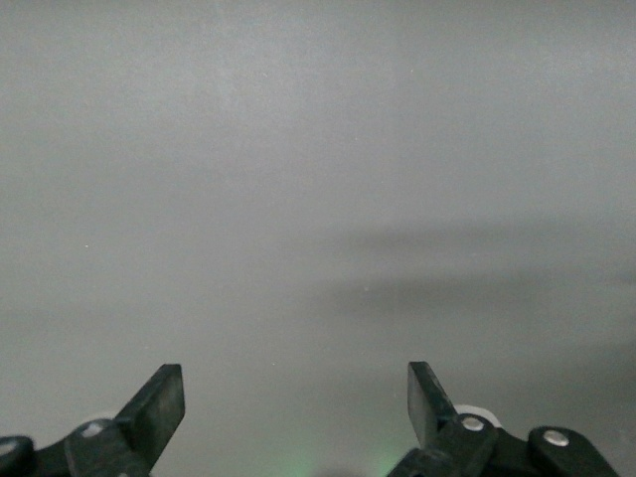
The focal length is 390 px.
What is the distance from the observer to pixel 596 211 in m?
0.517

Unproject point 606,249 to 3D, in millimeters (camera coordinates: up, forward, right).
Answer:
(-10, 531, 398)

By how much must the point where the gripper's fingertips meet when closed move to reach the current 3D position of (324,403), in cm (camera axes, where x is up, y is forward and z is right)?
(-19.0, 43.7, 1.6)

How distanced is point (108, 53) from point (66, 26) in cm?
5.7

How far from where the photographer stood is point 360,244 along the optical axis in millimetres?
534

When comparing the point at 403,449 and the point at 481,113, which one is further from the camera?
the point at 403,449

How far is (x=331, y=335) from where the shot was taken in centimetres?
57.1

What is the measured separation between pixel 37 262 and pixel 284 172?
381 millimetres

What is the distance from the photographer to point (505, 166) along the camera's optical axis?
504 mm

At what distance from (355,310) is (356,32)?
36.7 cm

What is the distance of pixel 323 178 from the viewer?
511 millimetres

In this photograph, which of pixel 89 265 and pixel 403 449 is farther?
pixel 403 449

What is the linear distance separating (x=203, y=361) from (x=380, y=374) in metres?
0.270

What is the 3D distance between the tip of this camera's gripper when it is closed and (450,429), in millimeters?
77

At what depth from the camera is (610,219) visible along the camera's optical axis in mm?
520

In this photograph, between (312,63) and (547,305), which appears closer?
(312,63)

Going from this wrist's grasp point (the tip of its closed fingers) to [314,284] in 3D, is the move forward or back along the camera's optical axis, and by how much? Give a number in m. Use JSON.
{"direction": "forward", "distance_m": 0.386}

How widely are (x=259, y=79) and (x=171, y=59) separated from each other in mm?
112

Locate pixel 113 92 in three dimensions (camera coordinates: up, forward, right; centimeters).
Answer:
(19.1, 48.7, -26.5)

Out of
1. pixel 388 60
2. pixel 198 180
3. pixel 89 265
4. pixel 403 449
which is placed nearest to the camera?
pixel 388 60

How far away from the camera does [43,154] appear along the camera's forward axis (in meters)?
0.508

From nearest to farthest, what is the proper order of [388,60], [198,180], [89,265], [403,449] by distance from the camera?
[388,60] < [198,180] < [89,265] < [403,449]

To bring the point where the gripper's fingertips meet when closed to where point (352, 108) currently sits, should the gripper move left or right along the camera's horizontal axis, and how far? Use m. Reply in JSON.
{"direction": "right", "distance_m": 0.050}

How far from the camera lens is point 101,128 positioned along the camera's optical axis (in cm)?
49.9

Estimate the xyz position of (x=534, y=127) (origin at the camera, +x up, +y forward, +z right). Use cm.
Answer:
(14.8, 49.0, 27.3)

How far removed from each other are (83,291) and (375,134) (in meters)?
0.470

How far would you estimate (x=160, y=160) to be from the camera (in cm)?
50.8
